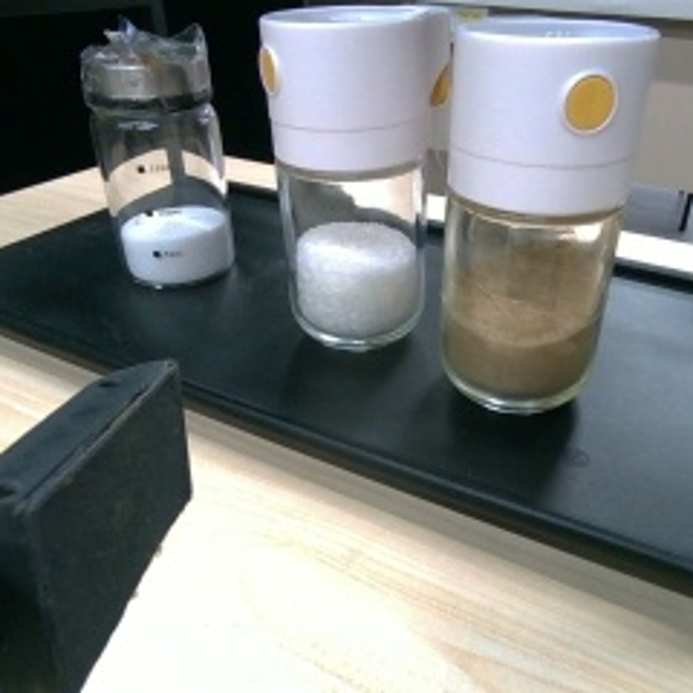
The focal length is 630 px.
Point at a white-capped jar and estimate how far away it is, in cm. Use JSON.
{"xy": [550, 73], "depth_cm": 16.8}
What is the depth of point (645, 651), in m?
0.171
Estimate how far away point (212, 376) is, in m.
0.258
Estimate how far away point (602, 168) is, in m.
0.183
